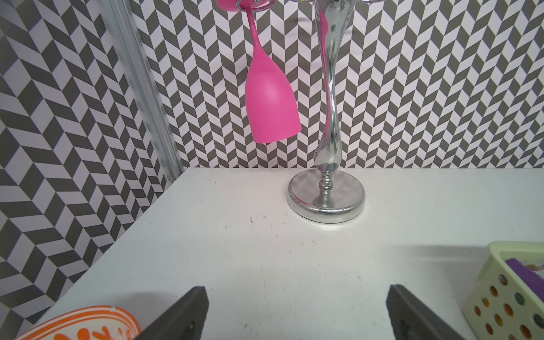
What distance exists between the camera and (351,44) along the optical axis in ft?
1.22

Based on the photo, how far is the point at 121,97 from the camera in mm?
350

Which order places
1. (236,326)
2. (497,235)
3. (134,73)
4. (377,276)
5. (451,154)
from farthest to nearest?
(451,154) > (134,73) > (497,235) > (377,276) > (236,326)

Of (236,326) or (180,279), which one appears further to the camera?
(180,279)

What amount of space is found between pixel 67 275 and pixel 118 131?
22.1 cm

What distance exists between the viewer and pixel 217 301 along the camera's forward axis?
228 mm

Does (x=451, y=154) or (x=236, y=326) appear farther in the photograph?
(x=451, y=154)

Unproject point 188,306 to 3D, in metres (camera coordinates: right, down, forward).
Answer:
(-0.039, 0.048, 0.077)

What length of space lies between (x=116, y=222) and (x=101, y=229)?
27 millimetres

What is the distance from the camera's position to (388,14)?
0.35 m

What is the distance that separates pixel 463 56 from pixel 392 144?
0.645ft

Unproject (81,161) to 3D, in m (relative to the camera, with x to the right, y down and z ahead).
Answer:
(-0.307, -0.027, 0.285)

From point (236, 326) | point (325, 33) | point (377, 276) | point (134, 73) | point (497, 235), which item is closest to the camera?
point (236, 326)

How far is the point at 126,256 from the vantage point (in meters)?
0.29

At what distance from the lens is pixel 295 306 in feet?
0.73

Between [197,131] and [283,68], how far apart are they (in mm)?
243

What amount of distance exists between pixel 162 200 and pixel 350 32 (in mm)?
487

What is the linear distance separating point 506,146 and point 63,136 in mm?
875

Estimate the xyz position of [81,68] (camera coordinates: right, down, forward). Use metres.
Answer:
(-0.307, -0.157, 0.286)

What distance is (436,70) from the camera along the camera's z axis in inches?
15.46

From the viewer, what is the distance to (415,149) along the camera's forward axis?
1.555 ft

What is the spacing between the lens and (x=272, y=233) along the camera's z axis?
31.9 centimetres

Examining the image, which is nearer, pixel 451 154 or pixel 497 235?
pixel 497 235
